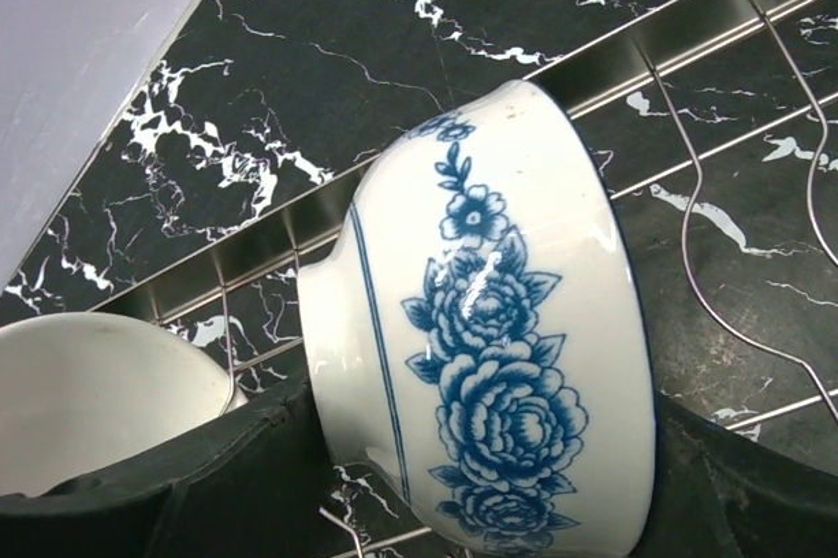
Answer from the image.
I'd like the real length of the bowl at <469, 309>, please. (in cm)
About 8.4cm.

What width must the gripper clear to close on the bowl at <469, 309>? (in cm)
About 5.9cm.

